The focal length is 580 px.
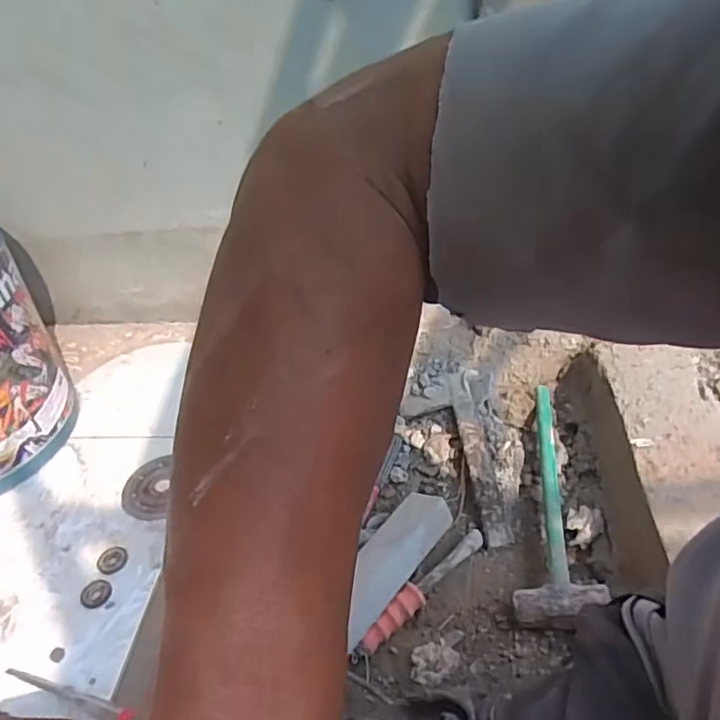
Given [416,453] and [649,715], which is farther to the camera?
[416,453]

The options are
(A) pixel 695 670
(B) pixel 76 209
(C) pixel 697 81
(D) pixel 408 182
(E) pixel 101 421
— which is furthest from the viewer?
(B) pixel 76 209

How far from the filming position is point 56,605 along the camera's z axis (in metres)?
0.586

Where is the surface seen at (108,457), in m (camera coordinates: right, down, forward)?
(-0.327, 0.127, 0.751)

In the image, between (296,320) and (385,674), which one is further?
(385,674)

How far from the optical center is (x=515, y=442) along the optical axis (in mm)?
847

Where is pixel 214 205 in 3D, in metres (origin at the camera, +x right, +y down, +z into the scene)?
(-0.219, -0.234, 0.873)

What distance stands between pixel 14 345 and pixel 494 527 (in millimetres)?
629

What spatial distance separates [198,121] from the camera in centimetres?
79.5

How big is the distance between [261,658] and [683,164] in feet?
0.549

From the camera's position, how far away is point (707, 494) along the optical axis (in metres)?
0.634

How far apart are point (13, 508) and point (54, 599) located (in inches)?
6.55

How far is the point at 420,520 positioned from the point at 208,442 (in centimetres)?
59.9

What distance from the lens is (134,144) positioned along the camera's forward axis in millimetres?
822

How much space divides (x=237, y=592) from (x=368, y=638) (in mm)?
553

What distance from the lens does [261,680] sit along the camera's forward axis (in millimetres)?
152

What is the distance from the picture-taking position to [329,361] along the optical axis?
6.65 inches

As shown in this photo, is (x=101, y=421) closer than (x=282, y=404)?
No

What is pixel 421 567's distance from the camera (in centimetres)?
72.6

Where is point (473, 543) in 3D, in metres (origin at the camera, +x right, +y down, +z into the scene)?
(0.145, 0.235, 0.738)

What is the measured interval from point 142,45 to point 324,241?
71.1 cm

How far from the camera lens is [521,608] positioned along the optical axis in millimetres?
637

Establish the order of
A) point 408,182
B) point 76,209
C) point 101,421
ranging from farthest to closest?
point 76,209 → point 101,421 → point 408,182
